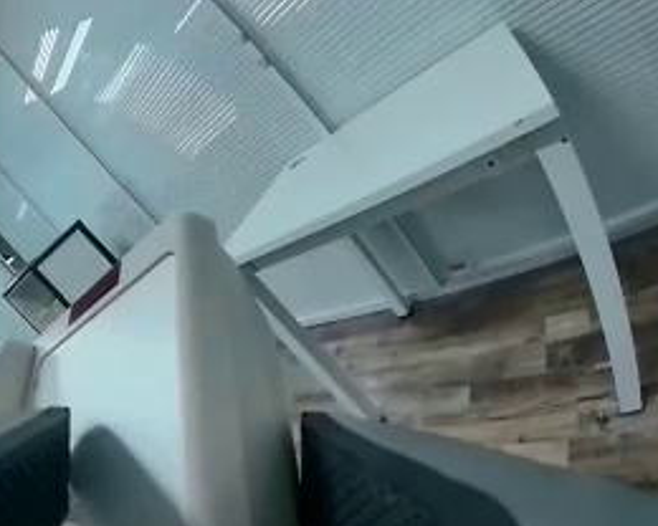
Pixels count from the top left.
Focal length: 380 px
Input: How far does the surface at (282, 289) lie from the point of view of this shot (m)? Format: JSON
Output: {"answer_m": 1.87}
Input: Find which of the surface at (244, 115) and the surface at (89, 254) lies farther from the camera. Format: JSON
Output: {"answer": "surface at (89, 254)"}
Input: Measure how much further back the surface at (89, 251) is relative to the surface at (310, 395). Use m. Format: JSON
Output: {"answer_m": 0.31}
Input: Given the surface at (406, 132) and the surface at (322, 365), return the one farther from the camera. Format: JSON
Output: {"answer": "surface at (322, 365)"}
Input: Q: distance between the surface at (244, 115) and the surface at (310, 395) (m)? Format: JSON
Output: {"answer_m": 1.10}
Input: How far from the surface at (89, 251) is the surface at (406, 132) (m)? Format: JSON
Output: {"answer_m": 1.83}
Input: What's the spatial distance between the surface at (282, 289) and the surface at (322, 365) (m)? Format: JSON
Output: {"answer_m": 0.81}
